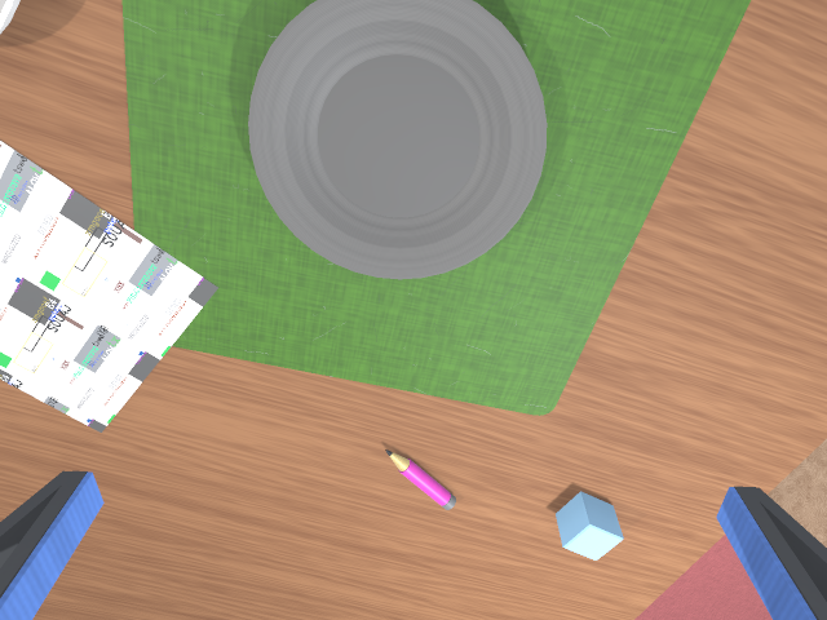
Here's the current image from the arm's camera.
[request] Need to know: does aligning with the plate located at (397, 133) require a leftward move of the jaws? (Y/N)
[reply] Y.
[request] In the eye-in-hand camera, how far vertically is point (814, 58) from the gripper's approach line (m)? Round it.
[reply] Offset is 0.04 metres up.
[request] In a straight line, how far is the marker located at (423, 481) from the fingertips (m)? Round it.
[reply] That's about 0.45 metres.
